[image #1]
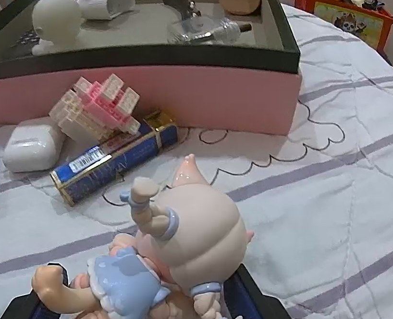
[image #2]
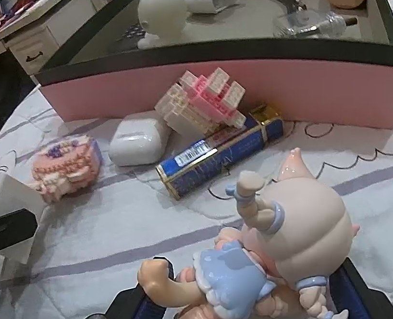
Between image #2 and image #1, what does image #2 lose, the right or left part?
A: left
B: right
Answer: B
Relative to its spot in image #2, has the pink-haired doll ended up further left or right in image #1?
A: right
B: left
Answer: B
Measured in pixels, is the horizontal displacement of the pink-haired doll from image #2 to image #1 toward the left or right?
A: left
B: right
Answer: A
